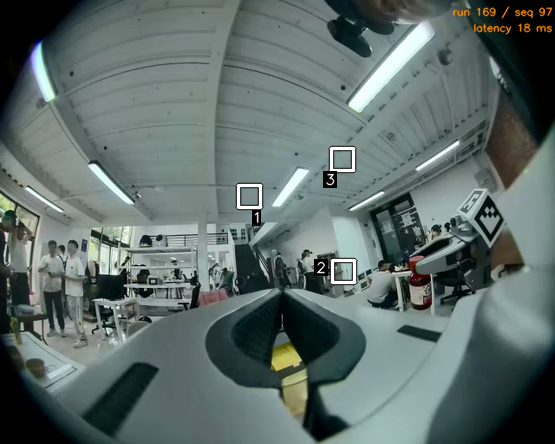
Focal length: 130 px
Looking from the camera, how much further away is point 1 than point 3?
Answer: About 97 cm.
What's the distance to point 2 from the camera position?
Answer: 356 cm.
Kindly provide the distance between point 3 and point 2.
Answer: ~309 cm
